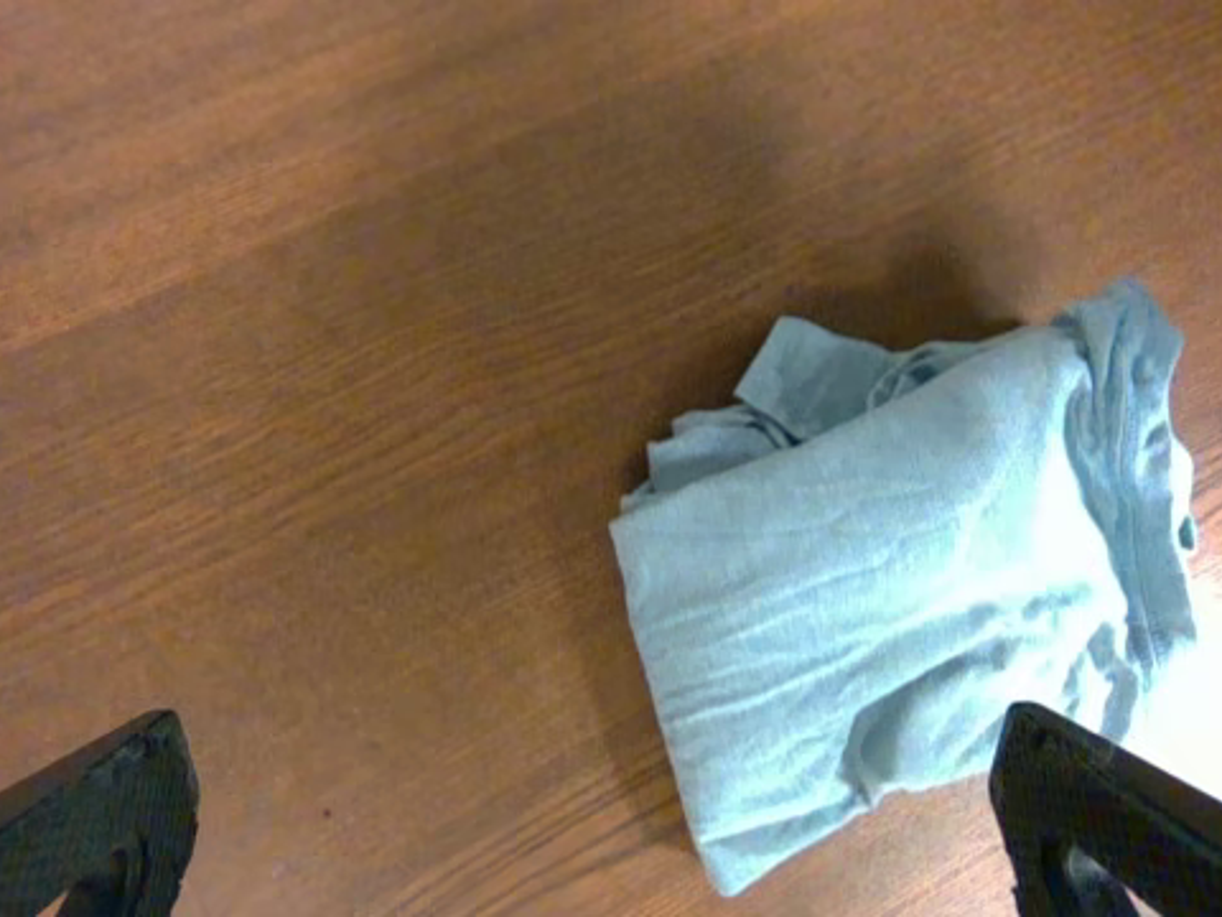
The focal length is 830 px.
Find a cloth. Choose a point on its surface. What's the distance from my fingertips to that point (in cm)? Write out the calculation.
Where the fingertips would meet: at (592, 752), depth ≈ 9.5 cm
Cloth: at (899, 533), depth ≈ 27.6 cm
Ahead = object depth - fingertip depth = 27.6 - 9.5 = 18.1 cm
Right of the fingertips ≈ 10.1 cm
Down from the fingertips ≈ -0.9 cm
Total distance = √(ahead² + right² + down²) = √(18.1² + 10.1² + (-0.9)²) = 20.7 cm
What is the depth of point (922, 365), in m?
0.313
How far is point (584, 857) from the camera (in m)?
0.306
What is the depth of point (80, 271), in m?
0.297
